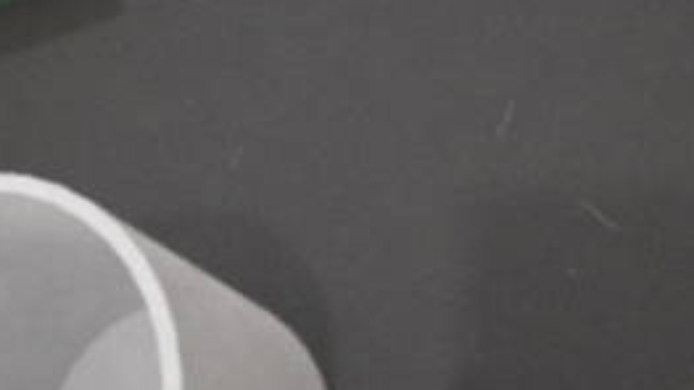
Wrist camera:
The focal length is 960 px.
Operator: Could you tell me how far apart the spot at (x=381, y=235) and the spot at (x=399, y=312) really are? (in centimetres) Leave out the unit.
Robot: 2.2
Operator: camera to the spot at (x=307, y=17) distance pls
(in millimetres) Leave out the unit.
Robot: 292
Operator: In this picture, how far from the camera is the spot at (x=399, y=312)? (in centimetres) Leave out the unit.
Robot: 25.8
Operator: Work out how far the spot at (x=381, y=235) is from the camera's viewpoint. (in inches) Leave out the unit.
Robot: 10.5
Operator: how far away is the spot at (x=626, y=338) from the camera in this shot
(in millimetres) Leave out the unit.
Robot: 243
